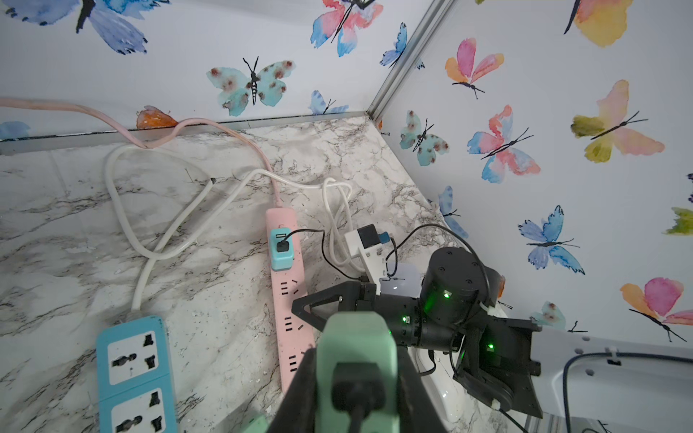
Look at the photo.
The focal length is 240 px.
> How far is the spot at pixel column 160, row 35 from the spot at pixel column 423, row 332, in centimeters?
44.0 centimeters
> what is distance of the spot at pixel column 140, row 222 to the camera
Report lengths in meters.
0.301 meters
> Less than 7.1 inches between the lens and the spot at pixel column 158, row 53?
No
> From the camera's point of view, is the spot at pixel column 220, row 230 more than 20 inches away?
No
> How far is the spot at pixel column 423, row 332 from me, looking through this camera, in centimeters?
24.3 centimeters
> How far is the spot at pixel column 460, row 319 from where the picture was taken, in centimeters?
22.8 centimeters
